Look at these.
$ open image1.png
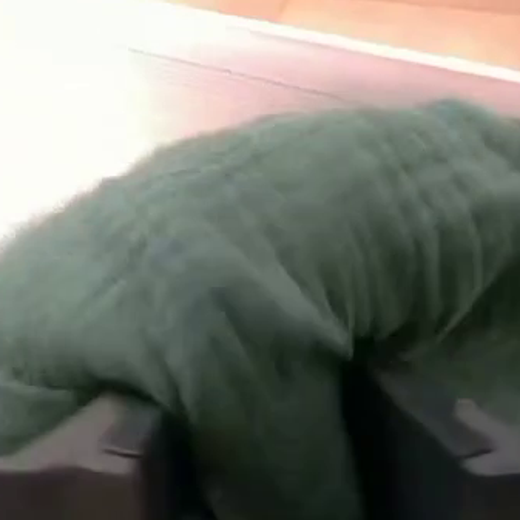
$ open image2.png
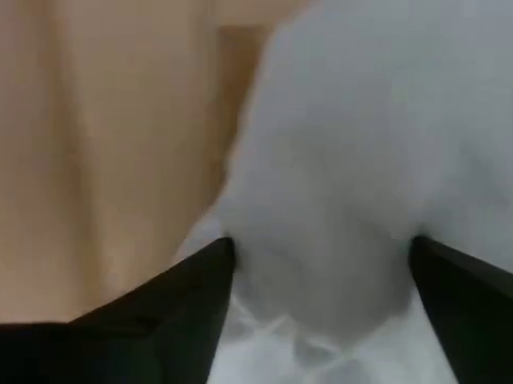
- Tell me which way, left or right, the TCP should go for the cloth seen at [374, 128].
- Right
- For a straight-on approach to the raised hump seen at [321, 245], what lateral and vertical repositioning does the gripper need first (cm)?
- 0.1 centimetres left, 0.2 centimetres up
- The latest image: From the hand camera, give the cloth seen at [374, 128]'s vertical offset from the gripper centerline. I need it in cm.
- 3.8 centimetres up
